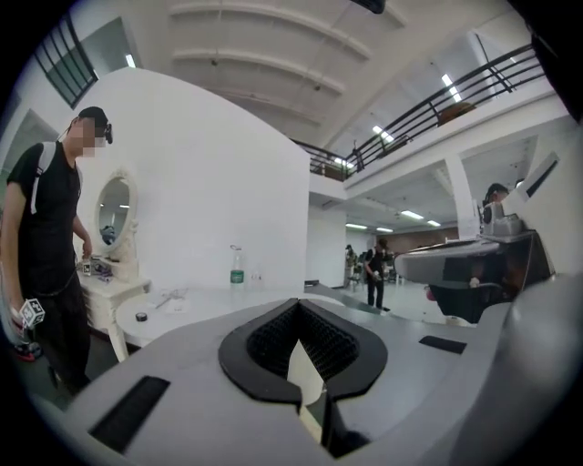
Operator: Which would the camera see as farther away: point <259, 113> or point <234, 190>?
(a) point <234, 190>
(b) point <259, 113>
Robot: b
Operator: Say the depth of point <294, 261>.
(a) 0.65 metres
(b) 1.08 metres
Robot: b
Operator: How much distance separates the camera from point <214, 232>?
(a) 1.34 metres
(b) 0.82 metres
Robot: b
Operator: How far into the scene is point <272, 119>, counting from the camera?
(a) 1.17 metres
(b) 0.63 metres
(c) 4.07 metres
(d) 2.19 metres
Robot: c
